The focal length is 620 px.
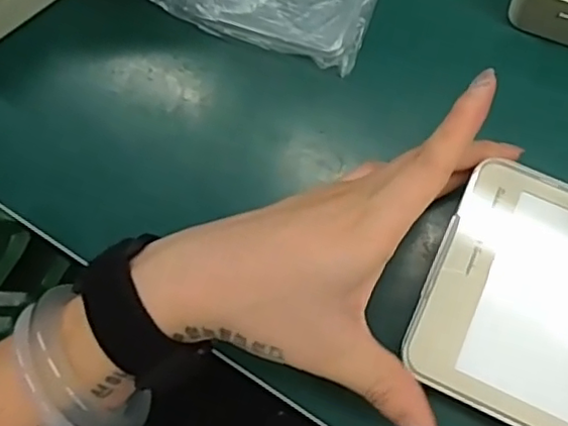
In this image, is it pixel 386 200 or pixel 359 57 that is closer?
pixel 386 200

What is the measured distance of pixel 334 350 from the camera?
0.252m

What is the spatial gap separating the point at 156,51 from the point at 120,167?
0.232ft

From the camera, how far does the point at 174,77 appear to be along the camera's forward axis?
371mm

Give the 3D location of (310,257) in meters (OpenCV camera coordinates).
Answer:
(0.011, 0.017, 0.249)

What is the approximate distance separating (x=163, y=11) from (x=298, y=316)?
20.7 centimetres

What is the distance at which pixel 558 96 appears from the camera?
0.328 meters

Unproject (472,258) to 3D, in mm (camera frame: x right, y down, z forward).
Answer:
(85, 20, 274)

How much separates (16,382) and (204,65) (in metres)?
0.190

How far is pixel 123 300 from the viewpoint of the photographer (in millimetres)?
261

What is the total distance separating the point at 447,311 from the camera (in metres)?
0.274

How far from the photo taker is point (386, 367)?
0.830 feet

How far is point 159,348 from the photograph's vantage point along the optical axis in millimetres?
256

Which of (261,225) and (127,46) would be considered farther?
(127,46)

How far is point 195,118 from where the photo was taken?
369 mm

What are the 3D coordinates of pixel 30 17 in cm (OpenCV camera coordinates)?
(-14.9, -11.7, 37.6)

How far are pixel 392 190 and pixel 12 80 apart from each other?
0.854ft

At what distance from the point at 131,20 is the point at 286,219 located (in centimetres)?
17.9

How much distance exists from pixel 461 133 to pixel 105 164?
222mm

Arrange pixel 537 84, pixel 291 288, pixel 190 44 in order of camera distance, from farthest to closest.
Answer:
pixel 190 44, pixel 537 84, pixel 291 288

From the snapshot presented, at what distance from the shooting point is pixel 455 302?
10.77 inches

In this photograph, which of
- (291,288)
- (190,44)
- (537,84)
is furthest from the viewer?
(190,44)

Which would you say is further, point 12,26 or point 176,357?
point 12,26
